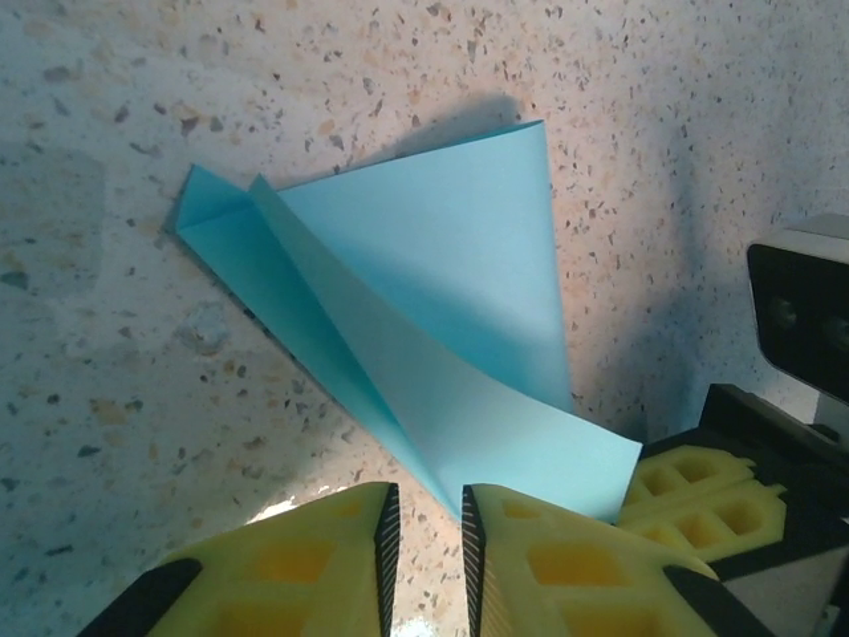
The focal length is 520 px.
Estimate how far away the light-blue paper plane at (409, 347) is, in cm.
11.6
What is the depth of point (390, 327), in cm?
9.3
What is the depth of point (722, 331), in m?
0.22
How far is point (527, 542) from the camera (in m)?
0.07
